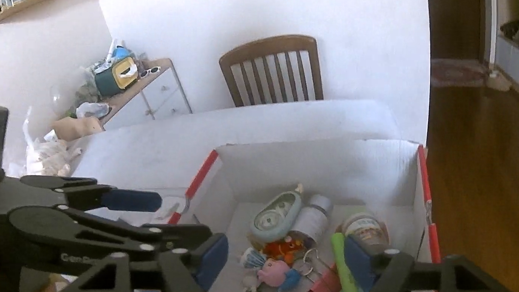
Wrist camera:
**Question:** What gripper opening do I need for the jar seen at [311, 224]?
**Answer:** 40 mm

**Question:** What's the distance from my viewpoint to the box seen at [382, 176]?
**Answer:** 353 mm

